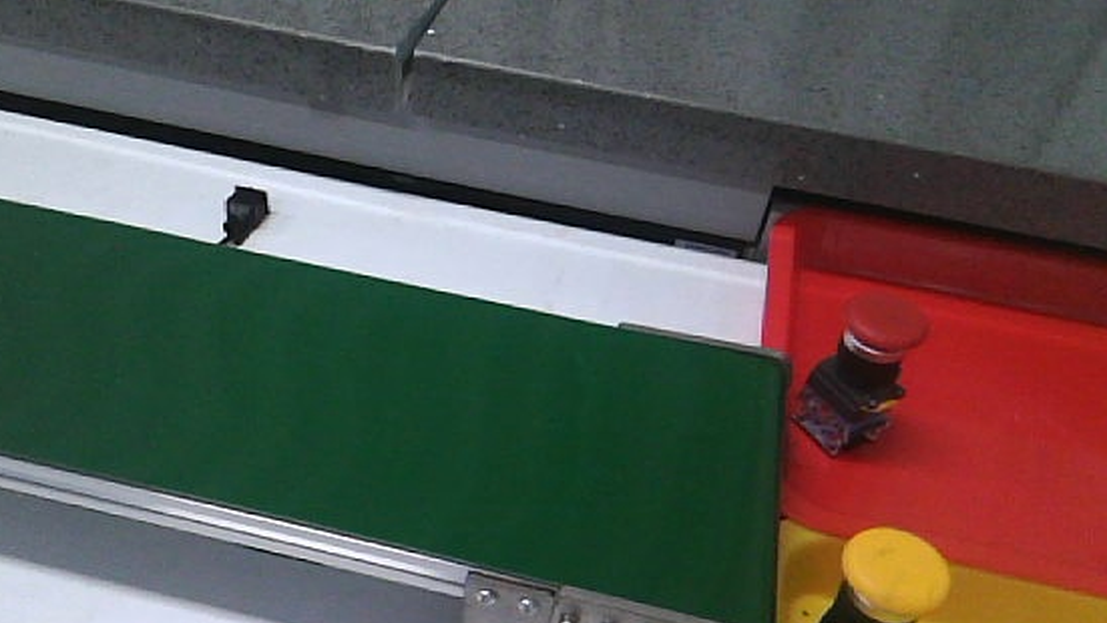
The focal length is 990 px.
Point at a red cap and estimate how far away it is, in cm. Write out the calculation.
Pixel: (884, 320)
Edges: (846, 303), (921, 341)
Size in the image = √((921 − 846)² + (341 − 303)²) = 84 px
True size ≈ 3.6 cm
Distance from the camera = focal length × true size ÷ size in the image = 990 × 3.6 ÷ 84 = 42.4 cm
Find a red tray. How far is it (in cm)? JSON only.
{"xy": [993, 461], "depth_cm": 49.9}
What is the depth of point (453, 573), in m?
0.361
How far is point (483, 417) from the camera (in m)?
0.408
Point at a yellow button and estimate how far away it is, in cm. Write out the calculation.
Pixel: (899, 575)
Edges: (869, 529), (923, 614)
Size in the image = √((923 − 869)² + (614 − 529)²) = 101 px
True size ≈ 3.6 cm
Distance from the camera = focal length × true size ÷ size in the image = 990 × 3.6 ÷ 101 = 35.3 cm
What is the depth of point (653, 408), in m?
0.416
